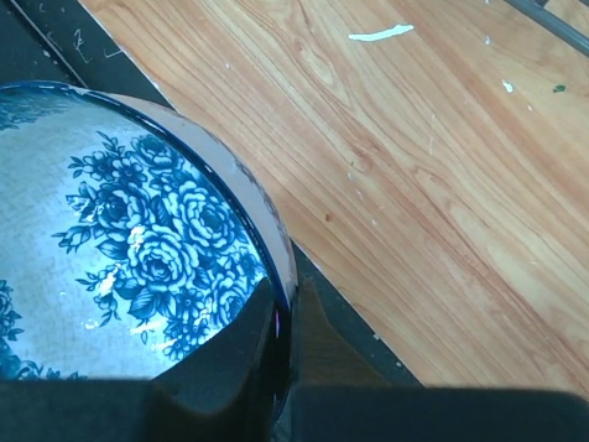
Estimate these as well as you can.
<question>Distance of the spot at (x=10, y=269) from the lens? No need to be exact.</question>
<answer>178 millimeters</answer>
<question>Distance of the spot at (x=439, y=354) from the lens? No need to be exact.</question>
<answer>278 millimeters</answer>
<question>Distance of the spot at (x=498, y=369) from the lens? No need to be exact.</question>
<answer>272 millimeters</answer>
